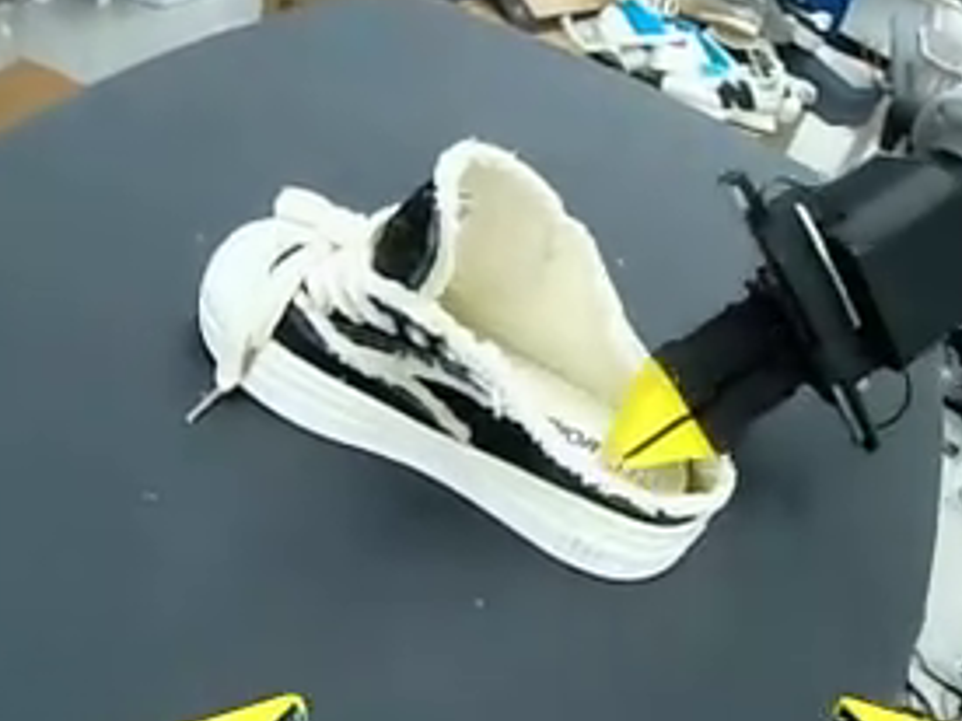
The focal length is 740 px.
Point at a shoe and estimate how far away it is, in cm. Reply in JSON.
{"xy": [446, 337], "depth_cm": 24.3}
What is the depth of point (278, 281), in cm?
29.1
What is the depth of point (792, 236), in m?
0.260
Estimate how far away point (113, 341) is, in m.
0.315
